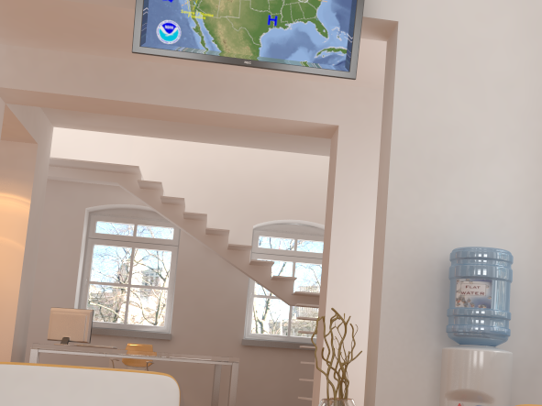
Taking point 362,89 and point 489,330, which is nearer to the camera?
point 489,330

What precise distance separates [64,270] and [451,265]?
7.47 m

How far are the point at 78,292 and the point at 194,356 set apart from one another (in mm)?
2898

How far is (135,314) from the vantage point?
13.2 meters

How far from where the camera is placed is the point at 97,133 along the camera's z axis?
37.9ft

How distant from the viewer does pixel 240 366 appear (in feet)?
36.5

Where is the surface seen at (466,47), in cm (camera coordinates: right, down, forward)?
(128, -103, 533)

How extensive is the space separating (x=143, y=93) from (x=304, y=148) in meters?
3.07

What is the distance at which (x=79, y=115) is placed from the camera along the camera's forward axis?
9692 millimetres

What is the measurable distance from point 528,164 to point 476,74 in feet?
2.23

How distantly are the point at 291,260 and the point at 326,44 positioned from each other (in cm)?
688

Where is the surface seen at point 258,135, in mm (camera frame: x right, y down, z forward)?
(-148, -807, 9802)

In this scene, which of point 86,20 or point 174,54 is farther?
point 86,20

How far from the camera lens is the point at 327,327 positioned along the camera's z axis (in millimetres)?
7360

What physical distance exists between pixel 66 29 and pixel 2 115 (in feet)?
4.36

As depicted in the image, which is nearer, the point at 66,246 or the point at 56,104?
the point at 56,104

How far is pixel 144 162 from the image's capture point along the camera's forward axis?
37.8 ft

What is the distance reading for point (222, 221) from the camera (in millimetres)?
11461

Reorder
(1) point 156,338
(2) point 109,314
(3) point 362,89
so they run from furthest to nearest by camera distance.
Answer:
(2) point 109,314, (1) point 156,338, (3) point 362,89

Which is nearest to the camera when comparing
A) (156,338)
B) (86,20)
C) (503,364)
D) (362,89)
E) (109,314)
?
(503,364)

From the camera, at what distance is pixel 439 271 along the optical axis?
504 centimetres

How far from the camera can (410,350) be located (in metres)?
4.93

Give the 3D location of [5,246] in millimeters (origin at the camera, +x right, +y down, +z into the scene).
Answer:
(-2940, 497, 9283)
